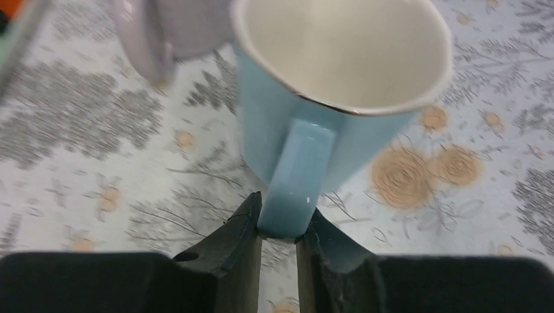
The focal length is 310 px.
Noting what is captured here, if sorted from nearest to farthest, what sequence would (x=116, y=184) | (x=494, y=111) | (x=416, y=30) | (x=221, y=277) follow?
(x=221, y=277) → (x=416, y=30) → (x=116, y=184) → (x=494, y=111)

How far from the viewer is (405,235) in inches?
7.67

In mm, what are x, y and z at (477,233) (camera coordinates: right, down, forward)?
(130, 50, 196)

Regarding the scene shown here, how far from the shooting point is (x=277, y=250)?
0.19m

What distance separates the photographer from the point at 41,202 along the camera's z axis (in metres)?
0.20

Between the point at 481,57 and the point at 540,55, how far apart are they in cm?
5.0

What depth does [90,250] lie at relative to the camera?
0.624 ft

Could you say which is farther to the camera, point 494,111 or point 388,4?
point 494,111

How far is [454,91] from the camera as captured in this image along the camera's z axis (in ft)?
0.78

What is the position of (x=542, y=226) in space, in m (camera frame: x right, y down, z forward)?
(0.175, 0.046, 0.198)

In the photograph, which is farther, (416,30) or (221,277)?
(416,30)

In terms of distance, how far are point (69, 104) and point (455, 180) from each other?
0.28 metres

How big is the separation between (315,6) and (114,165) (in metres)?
0.17

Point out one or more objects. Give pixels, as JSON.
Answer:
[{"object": "light blue mug", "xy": [331, 74]}]

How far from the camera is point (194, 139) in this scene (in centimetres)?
22.0

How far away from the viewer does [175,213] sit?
0.20m

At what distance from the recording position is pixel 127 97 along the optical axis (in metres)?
0.23

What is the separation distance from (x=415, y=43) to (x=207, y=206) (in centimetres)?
15.0
